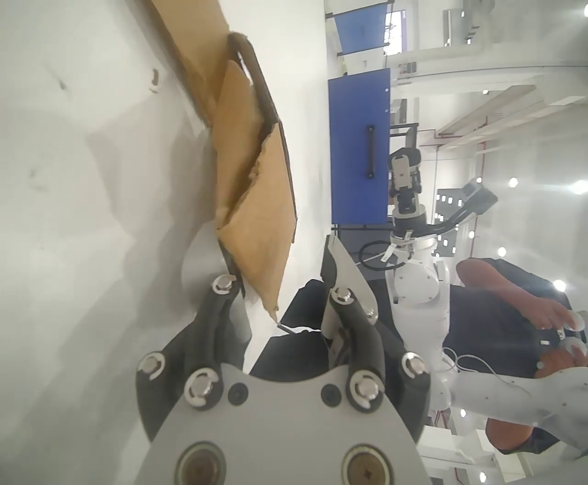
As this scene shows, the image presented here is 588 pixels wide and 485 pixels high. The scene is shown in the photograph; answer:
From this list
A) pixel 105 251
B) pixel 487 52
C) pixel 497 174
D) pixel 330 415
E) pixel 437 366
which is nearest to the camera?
pixel 330 415

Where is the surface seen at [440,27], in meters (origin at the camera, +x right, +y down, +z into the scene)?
(3.442, -4.787, 4.374)

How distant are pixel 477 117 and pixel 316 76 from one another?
769.9cm

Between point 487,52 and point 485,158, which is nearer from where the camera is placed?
point 487,52

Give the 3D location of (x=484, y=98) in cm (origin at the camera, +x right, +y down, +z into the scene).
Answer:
(502.2, -364.6, 508.8)

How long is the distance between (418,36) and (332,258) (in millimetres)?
7211

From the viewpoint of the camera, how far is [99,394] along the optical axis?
0.251 ft

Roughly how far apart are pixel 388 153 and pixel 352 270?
1.912 feet

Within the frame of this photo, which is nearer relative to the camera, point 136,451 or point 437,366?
point 136,451

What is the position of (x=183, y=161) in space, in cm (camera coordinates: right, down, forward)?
(-5.4, -4.3, 11.6)

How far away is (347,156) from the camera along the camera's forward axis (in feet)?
1.908

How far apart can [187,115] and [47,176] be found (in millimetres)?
76

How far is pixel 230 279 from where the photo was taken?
105 millimetres

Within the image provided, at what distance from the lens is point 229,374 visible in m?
0.065

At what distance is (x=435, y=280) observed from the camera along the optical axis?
0.385 metres

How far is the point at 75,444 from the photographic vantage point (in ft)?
0.219

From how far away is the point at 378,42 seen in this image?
383.2 cm

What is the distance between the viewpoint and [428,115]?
594.1 centimetres

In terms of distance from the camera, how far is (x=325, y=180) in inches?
19.77

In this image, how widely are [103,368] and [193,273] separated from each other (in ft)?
0.178

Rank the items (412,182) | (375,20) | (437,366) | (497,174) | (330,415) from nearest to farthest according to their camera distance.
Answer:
(330,415)
(412,182)
(437,366)
(375,20)
(497,174)

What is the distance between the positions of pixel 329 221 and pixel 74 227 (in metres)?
0.544

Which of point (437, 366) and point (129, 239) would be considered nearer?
point (129, 239)
